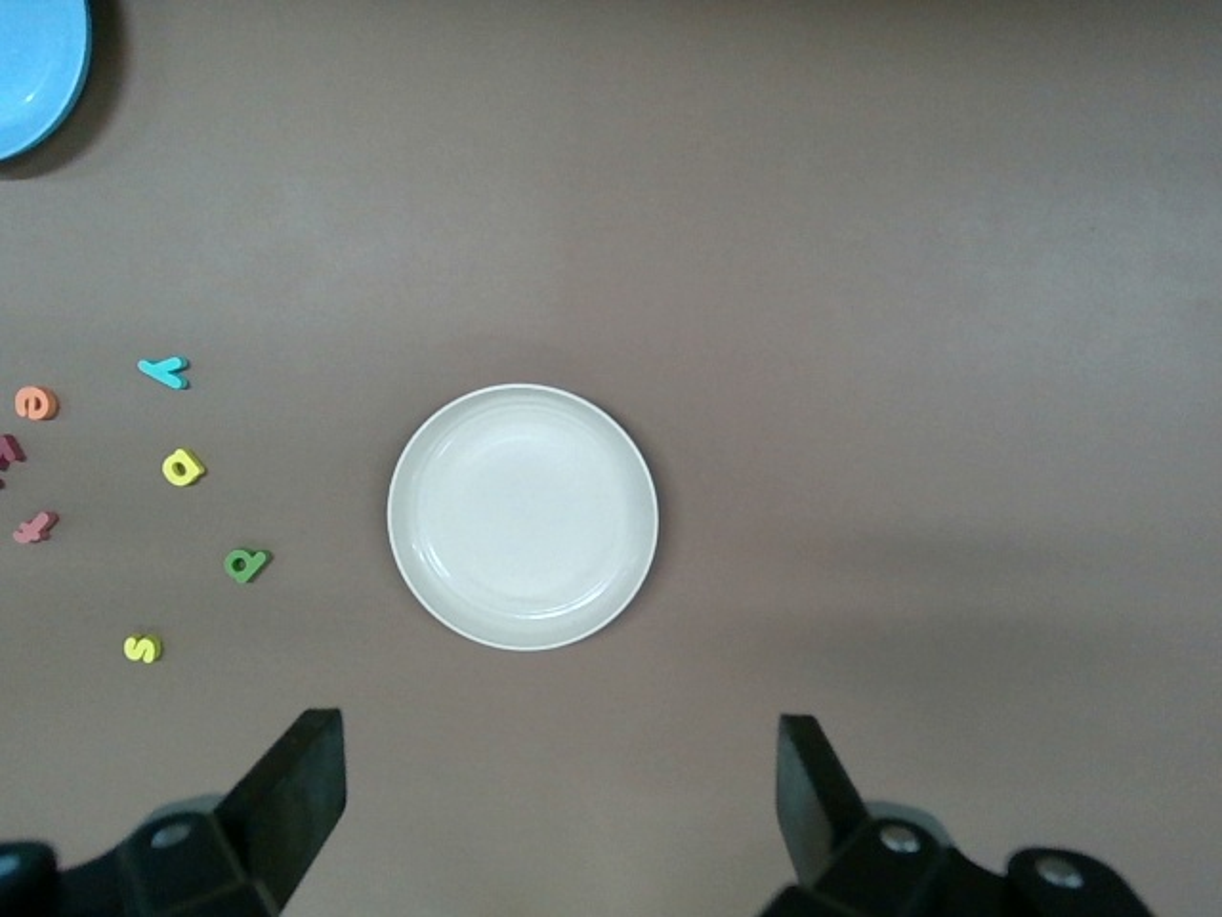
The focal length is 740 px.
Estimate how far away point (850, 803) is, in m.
0.114
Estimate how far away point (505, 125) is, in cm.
52.6
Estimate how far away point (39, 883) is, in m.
0.097
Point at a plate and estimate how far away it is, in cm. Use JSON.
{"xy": [524, 497], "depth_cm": 55.9}
